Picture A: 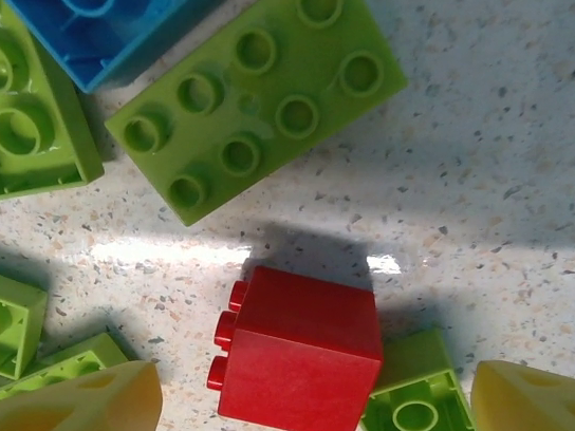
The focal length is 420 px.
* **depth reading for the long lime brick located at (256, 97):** 4 inches.
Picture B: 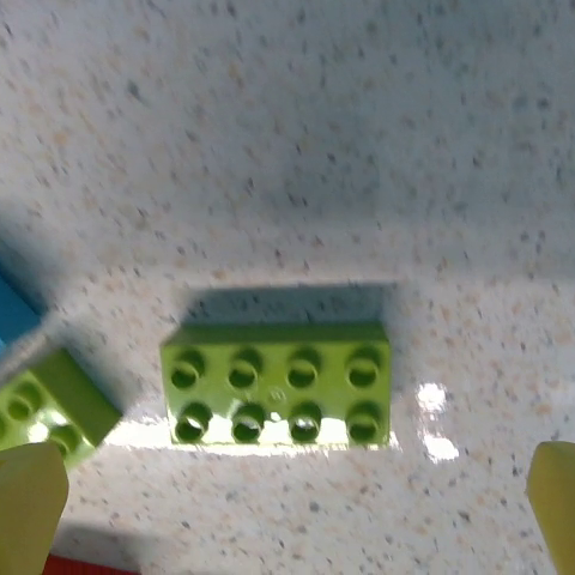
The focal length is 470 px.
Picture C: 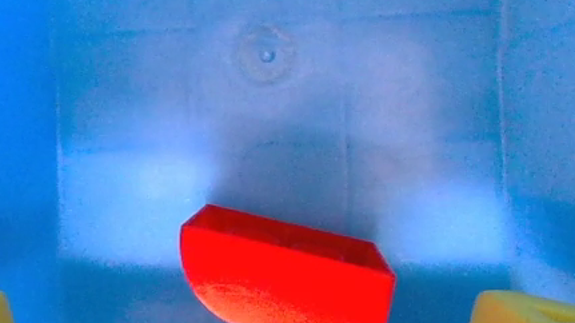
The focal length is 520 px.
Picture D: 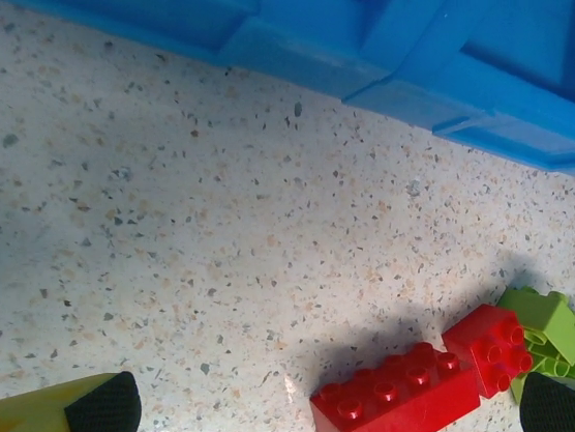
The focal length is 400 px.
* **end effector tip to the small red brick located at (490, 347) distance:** 5 inches.
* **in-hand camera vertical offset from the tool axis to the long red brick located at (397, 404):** 2 inches down.
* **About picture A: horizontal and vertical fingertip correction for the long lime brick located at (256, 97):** 1 inch left, then 2 inches up.
